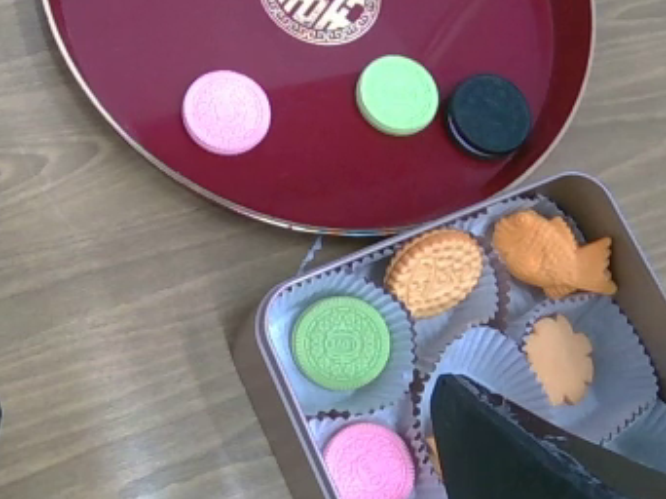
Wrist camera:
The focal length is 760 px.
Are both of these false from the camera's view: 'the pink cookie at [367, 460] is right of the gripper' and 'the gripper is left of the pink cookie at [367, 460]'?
No.
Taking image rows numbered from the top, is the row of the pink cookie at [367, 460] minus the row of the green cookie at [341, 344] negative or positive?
Positive.
